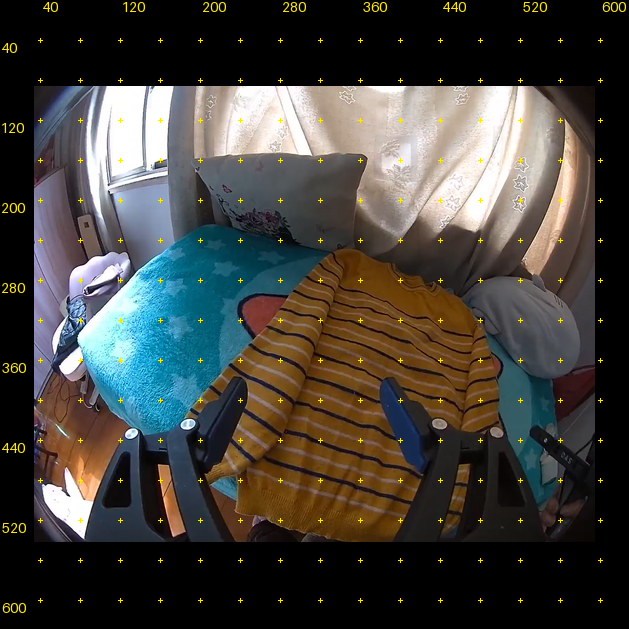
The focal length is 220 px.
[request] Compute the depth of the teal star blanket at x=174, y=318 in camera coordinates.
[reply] 315 millimeters.
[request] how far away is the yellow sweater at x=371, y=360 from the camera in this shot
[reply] 309 millimeters.
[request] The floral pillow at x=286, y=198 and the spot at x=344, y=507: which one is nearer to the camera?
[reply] The spot at x=344, y=507.
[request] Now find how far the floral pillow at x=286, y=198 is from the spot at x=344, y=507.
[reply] 483 millimeters.
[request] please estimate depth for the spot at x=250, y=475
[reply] 182 millimeters.
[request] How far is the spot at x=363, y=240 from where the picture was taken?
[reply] 501 millimeters.
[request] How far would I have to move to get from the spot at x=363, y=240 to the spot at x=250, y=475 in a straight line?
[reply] 524 millimeters.
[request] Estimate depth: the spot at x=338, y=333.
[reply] 334 millimeters.
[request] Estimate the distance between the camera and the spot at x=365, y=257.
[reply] 465 millimeters.
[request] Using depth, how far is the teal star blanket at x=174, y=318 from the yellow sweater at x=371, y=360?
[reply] 330 millimeters.
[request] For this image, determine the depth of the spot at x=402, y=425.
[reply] 80 millimeters.
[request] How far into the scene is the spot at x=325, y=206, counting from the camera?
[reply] 374 millimeters.
